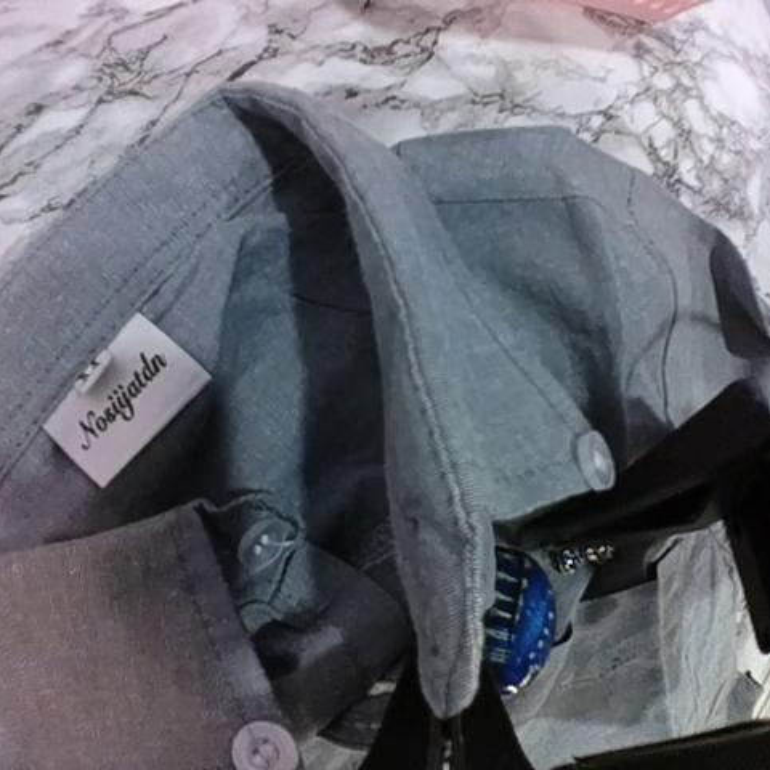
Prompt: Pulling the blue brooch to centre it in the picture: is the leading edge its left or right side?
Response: Left

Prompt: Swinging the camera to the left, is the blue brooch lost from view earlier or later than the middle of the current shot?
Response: Earlier

